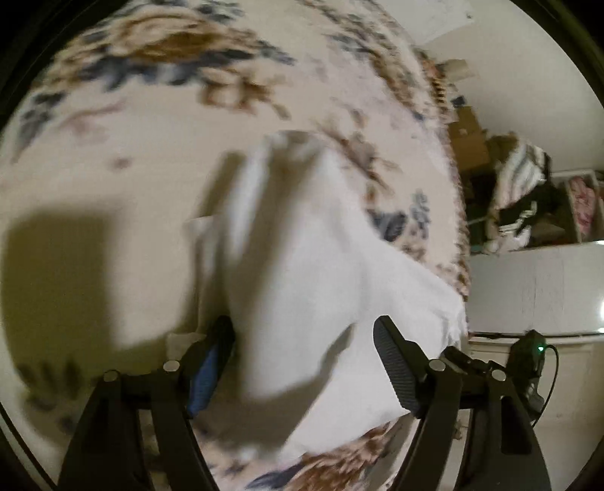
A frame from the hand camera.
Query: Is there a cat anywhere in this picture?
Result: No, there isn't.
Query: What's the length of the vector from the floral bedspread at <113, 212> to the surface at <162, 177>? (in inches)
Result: About 1.2 inches
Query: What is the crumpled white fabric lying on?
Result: A flower-patterned surface
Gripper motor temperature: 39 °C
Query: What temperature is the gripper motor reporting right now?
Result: The gripper motor is reporting 39 °C.
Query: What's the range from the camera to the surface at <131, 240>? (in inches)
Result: About 3.4 inches
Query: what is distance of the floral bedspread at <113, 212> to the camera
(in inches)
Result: About 3.2 inches
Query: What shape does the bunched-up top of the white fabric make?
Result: A rounded peak
